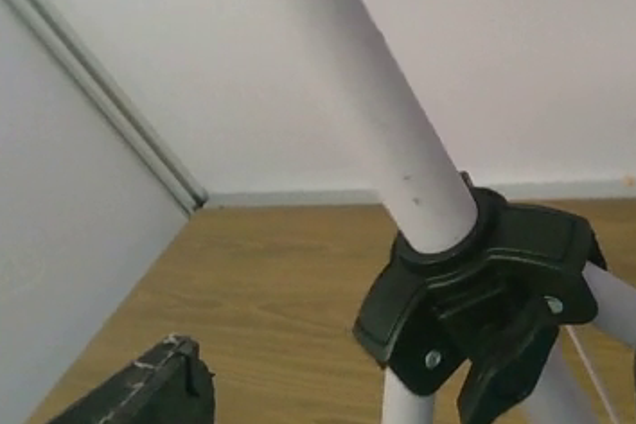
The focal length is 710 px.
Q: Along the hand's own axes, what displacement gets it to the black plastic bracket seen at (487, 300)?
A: right: 15 mm, then down: 37 mm, then forward: 59 mm
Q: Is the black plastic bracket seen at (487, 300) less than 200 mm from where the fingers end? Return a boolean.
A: true
